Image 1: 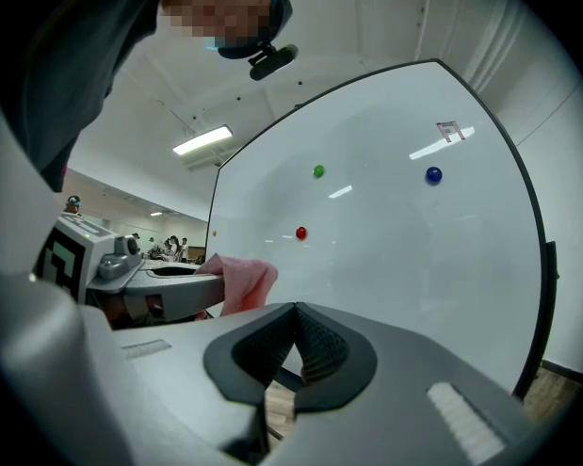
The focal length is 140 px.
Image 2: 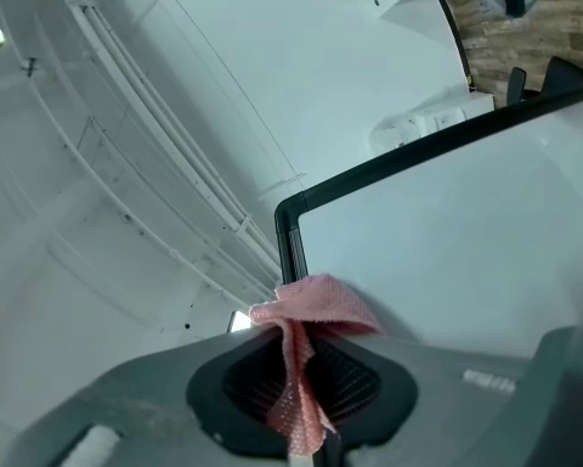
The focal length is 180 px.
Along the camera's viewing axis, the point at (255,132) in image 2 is 1657 mm out.
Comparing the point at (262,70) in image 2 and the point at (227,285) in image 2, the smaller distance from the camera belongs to the point at (262,70) in image 2.
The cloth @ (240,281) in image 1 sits 130 mm from the camera.
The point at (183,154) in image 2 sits 1353 mm from the camera.
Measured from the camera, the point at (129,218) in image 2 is 1458 mm away.
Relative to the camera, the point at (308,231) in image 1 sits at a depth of 330 mm.
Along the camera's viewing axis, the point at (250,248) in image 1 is 460 mm out.
